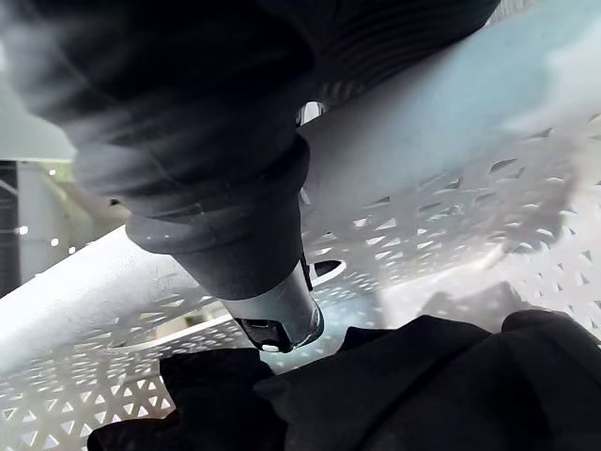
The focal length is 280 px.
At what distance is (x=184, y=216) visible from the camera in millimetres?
55

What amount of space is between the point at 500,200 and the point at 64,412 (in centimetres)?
29.1

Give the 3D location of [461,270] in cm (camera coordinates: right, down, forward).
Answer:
(14.2, 2.9, 23.7)

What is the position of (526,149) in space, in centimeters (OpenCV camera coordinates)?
(6.3, -2.3, 7.6)

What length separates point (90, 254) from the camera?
8.3cm

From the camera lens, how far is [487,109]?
0.210 ft

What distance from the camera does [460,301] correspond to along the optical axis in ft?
0.76

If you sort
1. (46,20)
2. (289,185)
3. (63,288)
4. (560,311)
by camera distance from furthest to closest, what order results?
(560,311)
(63,288)
(289,185)
(46,20)

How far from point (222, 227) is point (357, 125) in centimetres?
4.0

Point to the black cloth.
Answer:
[394, 385]

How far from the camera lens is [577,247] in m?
0.14

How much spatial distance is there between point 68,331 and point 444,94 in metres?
0.14

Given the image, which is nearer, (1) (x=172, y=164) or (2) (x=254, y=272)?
(1) (x=172, y=164)

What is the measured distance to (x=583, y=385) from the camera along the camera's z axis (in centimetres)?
11.8

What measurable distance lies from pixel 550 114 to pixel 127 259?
4.54 inches

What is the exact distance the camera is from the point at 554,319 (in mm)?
160

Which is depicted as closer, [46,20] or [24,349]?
[46,20]

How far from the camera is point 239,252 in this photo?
0.06 metres
